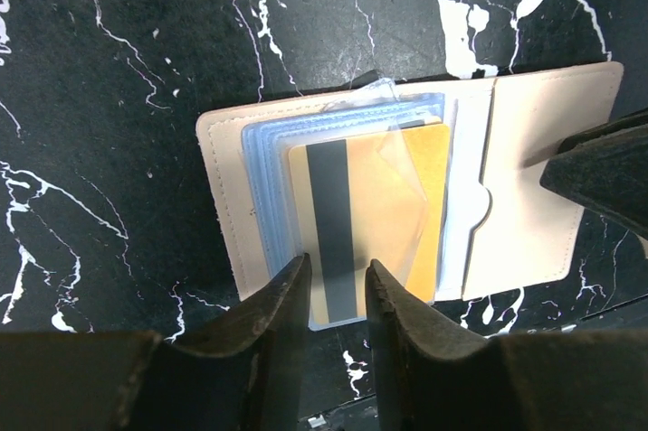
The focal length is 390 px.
lateral gap to the orange-tan credit card at pixel (389, 214) (cm; use signs: + is right): +2.1
axial distance tip to the orange-tan credit card at pixel (389, 214) (cm): 1.6
